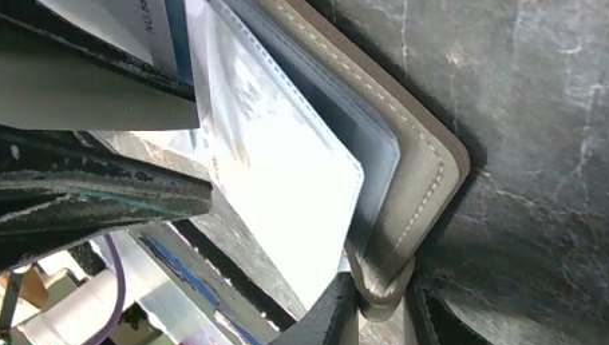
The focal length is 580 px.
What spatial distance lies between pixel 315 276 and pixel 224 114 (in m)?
0.050

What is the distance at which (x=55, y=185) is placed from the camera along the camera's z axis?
0.133 m

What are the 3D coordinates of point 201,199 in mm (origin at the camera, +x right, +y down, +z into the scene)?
(-27, 8, 158)

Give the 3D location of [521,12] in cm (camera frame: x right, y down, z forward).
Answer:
(2.9, -2.2, 7.7)

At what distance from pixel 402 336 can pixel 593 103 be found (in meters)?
0.120

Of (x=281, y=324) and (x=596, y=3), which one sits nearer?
(x=596, y=3)

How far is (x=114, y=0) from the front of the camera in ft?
0.500

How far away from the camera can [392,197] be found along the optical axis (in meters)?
0.120

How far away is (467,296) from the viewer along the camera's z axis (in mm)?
130

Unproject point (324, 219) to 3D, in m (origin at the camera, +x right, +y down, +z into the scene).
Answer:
(0.005, 0.011, 0.138)

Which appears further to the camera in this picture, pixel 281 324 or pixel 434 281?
pixel 281 324

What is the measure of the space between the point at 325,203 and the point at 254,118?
0.027 m

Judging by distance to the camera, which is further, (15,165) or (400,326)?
(400,326)

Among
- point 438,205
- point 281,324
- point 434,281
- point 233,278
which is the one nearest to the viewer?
point 438,205

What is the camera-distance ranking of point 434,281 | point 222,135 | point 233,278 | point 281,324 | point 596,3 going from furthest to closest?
1. point 233,278
2. point 281,324
3. point 222,135
4. point 434,281
5. point 596,3

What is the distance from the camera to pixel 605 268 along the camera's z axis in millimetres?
89

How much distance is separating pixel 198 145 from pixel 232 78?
0.062m

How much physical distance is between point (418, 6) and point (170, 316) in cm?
63.2

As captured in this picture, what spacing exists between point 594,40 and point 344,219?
7.1 cm

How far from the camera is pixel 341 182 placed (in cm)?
12.3

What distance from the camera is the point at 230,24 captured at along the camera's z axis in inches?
5.00

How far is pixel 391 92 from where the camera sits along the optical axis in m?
0.105

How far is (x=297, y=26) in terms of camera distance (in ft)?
0.381
